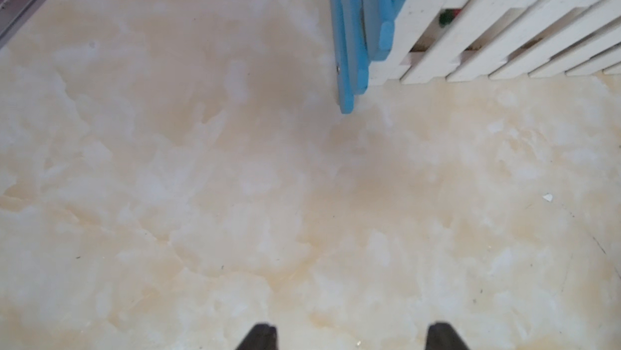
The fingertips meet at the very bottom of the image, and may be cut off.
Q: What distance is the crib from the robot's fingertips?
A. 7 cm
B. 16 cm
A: B
